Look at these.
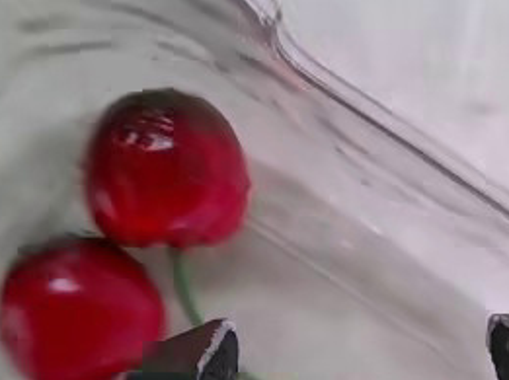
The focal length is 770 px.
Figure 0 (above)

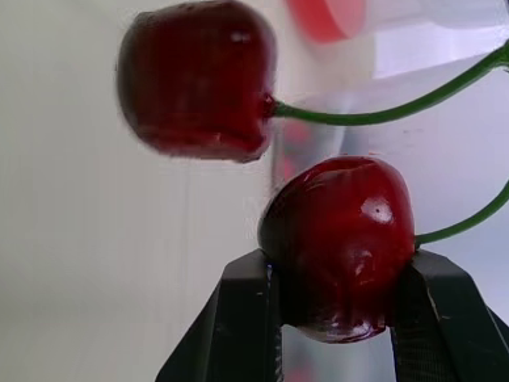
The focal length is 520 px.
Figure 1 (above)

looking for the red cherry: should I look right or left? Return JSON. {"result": "right"}
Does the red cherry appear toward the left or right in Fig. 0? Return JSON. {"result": "left"}
